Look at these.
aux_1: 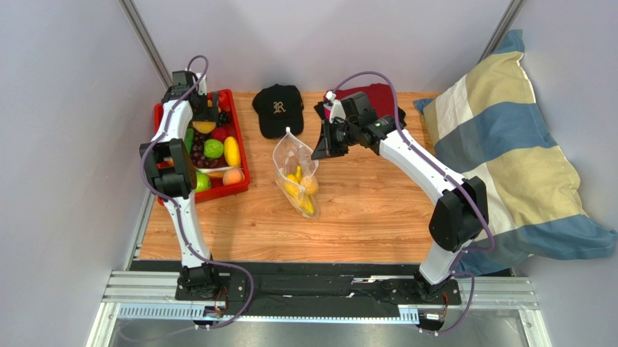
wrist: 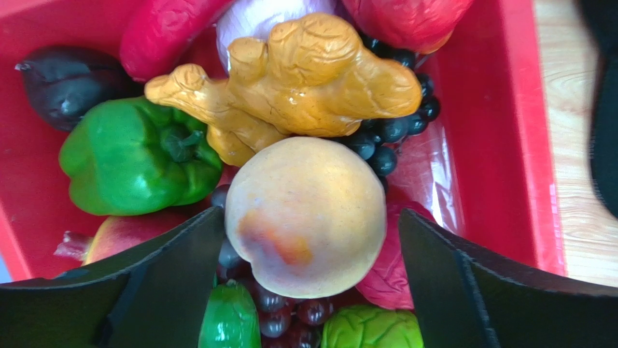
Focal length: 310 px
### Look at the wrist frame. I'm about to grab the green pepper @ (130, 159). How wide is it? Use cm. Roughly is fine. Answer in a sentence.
Edge to edge, the green pepper @ (130, 159) spans 9 cm.

